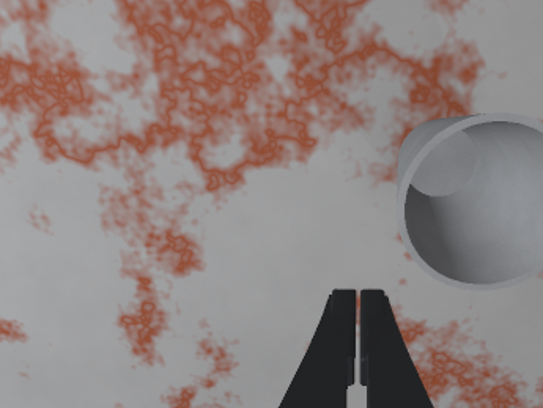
measured depth of the cup at (487,199):
19 centimeters
depth at the point at (16,134):
27 centimeters
distance from camera to the point at (454,318):
25 centimeters
the point at (276,197) camera range:
25 centimeters
